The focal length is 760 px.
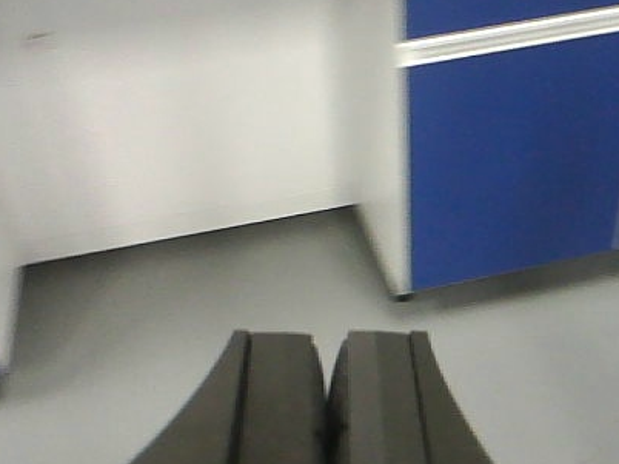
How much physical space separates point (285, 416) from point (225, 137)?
1269 millimetres

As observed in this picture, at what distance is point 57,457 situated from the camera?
1286 millimetres

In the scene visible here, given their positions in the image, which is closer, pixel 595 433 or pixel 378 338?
pixel 378 338

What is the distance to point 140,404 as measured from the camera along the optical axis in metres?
1.271

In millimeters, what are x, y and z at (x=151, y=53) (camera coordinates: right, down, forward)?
(-251, -285, 1206)

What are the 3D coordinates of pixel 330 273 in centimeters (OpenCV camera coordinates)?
(3.9, 7.7, 142.0)

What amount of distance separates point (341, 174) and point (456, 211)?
0.361 m

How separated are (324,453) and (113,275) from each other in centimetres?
144.7

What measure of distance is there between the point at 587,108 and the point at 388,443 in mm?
1077

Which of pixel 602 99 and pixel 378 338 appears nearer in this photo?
pixel 378 338

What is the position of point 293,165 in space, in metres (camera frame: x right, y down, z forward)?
(-0.030, -0.124, 1.417)

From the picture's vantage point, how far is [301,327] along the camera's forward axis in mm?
1324

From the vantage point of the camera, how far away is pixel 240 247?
1.519 m

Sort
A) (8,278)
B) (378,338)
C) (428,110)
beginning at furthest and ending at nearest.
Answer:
1. (8,278)
2. (428,110)
3. (378,338)

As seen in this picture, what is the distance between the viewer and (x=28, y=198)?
1367 millimetres

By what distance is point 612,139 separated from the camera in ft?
3.730

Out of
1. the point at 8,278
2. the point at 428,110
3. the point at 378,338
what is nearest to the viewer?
the point at 378,338

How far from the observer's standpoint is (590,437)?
1.138 metres

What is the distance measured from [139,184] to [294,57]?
36.4 cm

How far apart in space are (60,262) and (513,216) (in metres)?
0.883

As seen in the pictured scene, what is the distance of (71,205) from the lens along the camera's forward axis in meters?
1.383

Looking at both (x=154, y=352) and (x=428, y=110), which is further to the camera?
(x=154, y=352)

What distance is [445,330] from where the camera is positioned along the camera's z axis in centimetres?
125.7
